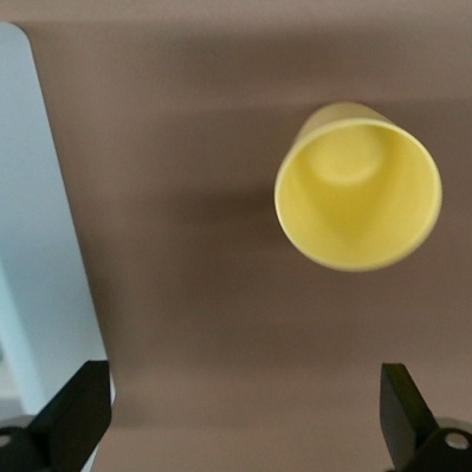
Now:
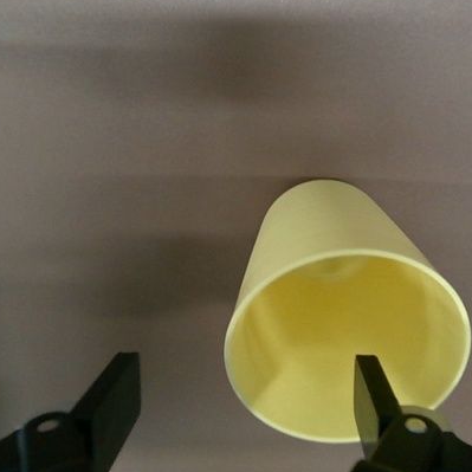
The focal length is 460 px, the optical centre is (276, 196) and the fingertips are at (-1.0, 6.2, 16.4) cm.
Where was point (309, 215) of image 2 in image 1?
[325, 114]
